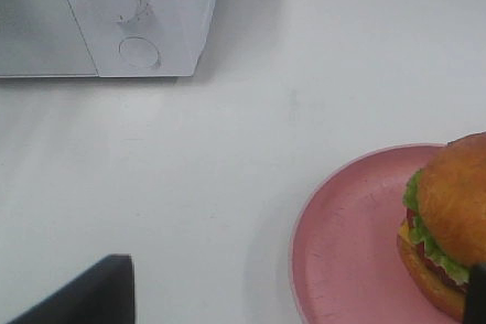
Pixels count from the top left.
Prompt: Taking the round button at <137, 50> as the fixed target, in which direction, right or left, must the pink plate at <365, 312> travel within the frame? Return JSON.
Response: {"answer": "left"}

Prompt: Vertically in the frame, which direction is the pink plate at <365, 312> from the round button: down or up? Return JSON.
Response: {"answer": "down"}

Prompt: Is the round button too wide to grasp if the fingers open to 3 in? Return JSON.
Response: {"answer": false}

